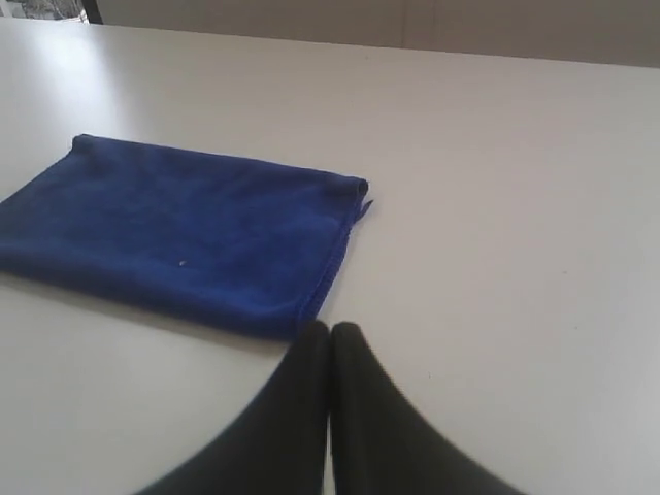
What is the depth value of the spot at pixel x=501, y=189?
42.5 centimeters
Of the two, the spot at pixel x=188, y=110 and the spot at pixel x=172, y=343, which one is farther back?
the spot at pixel x=188, y=110
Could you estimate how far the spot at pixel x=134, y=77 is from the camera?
64.1 centimeters
